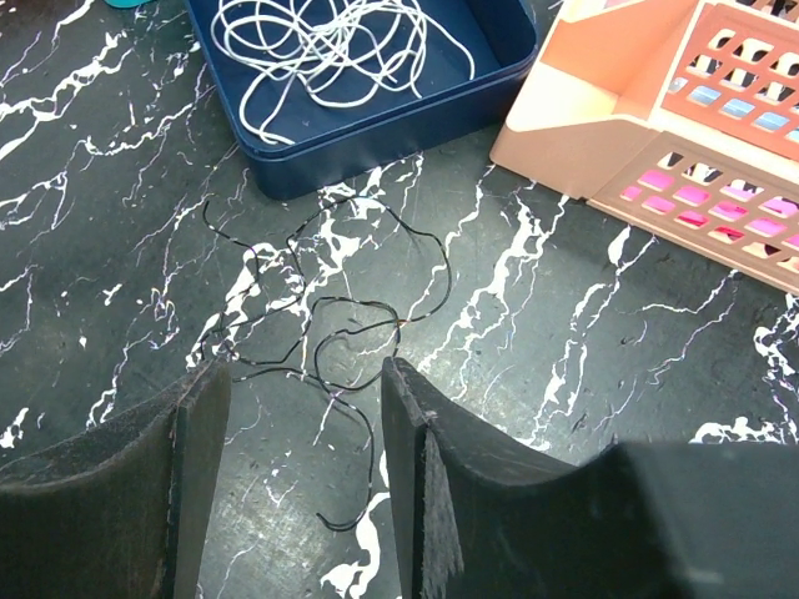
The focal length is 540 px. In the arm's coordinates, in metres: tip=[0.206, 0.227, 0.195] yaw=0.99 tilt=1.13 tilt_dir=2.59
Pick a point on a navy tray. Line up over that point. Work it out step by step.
Navy tray: pixel (387, 131)
Going straight down, the gripper lands at: (336, 409)
Offset right in the picture ~ 0.035 m
Offset up in the picture ~ 0.157 m
Picture right, in the arm's axes = (cos(yaw), sin(yaw)) = (cos(0.99), sin(0.99)) = (0.549, 0.836)
Picture up, in the arm's axes = (-sin(yaw), cos(yaw)) = (-0.836, 0.549)
Move = offset right * picture right + offset up * picture up = 0.035 * (0.549, 0.836) + 0.157 * (-0.836, 0.549) = (-0.112, 0.115) m
New position = tip + move = (0.206, 0.227) + (-0.112, 0.115) = (0.094, 0.342) m
Length of the move = sqrt((-0.112)**2 + 0.115**2) = 0.161 m
Lined up to begin with (within 0.02 m)? 0.161 >= 0.02, so no
